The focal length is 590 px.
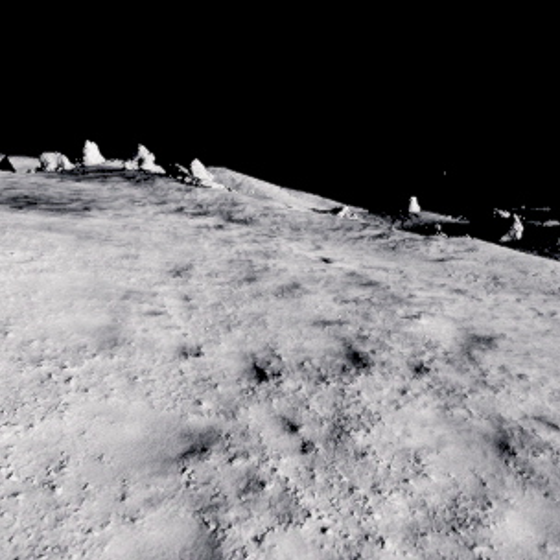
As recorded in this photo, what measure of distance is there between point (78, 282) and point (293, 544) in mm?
6019

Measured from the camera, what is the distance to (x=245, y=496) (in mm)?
5895

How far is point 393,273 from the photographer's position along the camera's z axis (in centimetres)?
2103

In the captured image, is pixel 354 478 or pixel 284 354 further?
pixel 284 354

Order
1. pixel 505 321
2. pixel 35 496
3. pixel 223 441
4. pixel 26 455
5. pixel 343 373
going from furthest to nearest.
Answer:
pixel 505 321 → pixel 343 373 → pixel 223 441 → pixel 26 455 → pixel 35 496

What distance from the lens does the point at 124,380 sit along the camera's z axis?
7.25 m

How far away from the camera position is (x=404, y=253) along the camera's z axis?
91.0ft

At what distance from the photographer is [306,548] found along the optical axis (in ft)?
18.0

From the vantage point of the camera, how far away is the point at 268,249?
1926 cm

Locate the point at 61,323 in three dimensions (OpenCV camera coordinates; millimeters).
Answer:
(-3170, 638, 8180)

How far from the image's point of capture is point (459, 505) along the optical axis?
22.4 ft

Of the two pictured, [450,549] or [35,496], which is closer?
[35,496]

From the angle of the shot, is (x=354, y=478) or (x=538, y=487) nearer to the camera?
(x=354, y=478)

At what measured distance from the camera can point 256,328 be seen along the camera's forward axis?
10474 mm

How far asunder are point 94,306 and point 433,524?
545cm

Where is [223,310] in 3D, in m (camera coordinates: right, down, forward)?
(-1.10, 0.54, 10.98)

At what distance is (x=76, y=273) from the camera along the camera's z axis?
1018 cm

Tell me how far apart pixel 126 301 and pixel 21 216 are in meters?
4.95

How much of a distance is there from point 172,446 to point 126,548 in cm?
152

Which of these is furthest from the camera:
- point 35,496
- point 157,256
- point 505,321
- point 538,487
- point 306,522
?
point 505,321

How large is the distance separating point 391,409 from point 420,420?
1.24 feet

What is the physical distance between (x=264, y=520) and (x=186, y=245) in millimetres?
10513

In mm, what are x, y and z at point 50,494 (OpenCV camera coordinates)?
(-2049, 1901, 5130)
